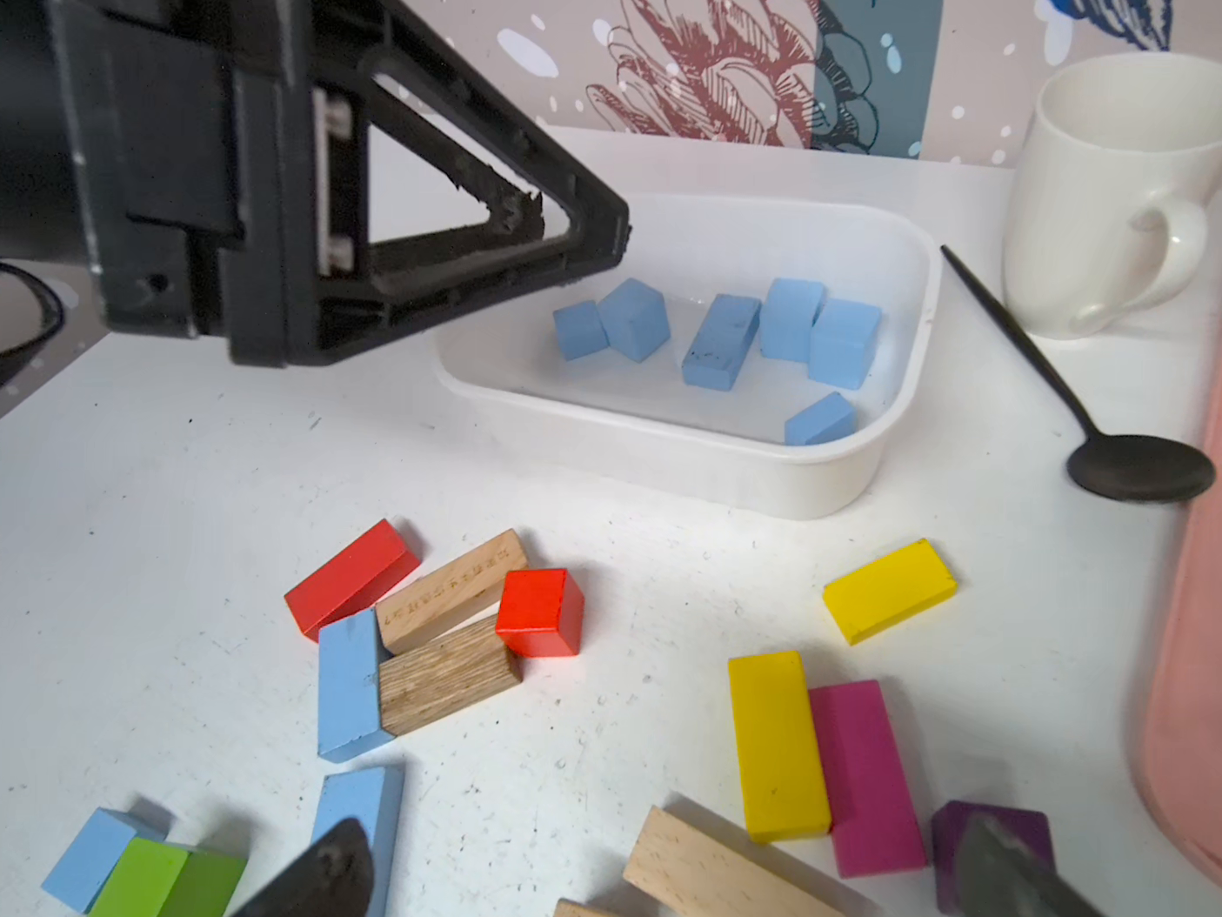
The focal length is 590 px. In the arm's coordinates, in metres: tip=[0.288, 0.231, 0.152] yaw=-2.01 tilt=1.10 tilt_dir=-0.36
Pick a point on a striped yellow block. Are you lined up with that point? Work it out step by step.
Striped yellow block: at (783, 785)
Spot straight below the gripper: (724, 914)
Gap right in the picture ≈ 0.024 m
Gap up in the picture ≈ 0.034 m
Picture right, in the arm's axes = (cos(yaw), sin(yaw)) = (cos(-2.01), sin(-2.01)) = (-0.425, -0.905)
Picture up, in the arm's axes = (-sin(yaw), cos(yaw)) = (0.905, -0.425)
Move = gap right * picture right + gap up * picture up = 0.024 * (-0.425, -0.905) + 0.034 * (0.905, -0.425) = (0.021, -0.036) m
New position = tip + move = (0.288, 0.231) + (0.021, -0.036) = (0.309, 0.195) m
Length of the move = sqrt(0.021^2 + (-0.036)^2) = 0.042 m
Lined up (within 0.02 m)? 0.042 >= 0.02, so no
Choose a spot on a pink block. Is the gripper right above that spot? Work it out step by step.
Pink block: at (875, 825)
Spot straight below the gripper: (724, 914)
Gap right in the picture ≈ 0.054 m
Gap up in the picture ≈ 0.024 m
Picture right, in the arm's axes = (cos(yaw), sin(yaw)) = (cos(-2.01), sin(-2.01)) = (-0.425, -0.905)
Picture up, in the arm's axes = (-sin(yaw), cos(yaw)) = (0.905, -0.425)
Move = gap right * picture right + gap up * picture up = 0.054 * (-0.425, -0.905) + 0.024 * (0.905, -0.425) = (-0.001, -0.059) m
New position = tip + move = (0.288, 0.231) + (-0.001, -0.059) = (0.287, 0.172) m
Length of the move = sqrt((-0.001)^2 + (-0.059)^2) = 0.059 m
Lined up (within 0.02 m)? 0.059 >= 0.02, so no
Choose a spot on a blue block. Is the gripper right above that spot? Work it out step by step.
Blue block: at (75, 882)
Spot straight below the gripper: (724, 914)
Gap right in the picture ≈ -0.265 m
Gap up in the picture ≈ 0.010 m
Picture right, in the arm's axes = (cos(yaw), sin(yaw)) = (cos(-2.01), sin(-2.01)) = (-0.425, -0.905)
Picture up, in the arm's axes = (-sin(yaw), cos(yaw)) = (0.905, -0.425)
Move = gap right * picture right + gap up * picture up = -0.265 * (-0.425, -0.905) + 0.010 * (0.905, -0.425) = (0.122, 0.236) m
New position = tip + move = (0.288, 0.231) + (0.122, 0.236) = (0.410, 0.467) m
Length of the move = sqrt(0.122^2 + 0.236^2) = 0.266 m
Lined up (within 0.02 m)? 0.266 >= 0.02, so no
